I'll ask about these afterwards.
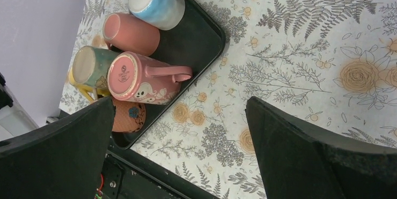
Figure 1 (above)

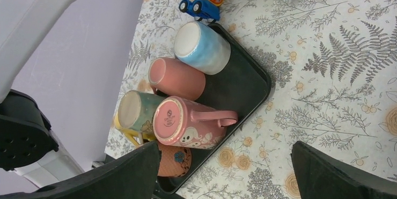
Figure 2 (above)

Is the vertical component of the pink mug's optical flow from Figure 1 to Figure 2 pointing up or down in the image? Down.
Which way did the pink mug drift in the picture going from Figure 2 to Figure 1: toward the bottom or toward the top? Toward the top.
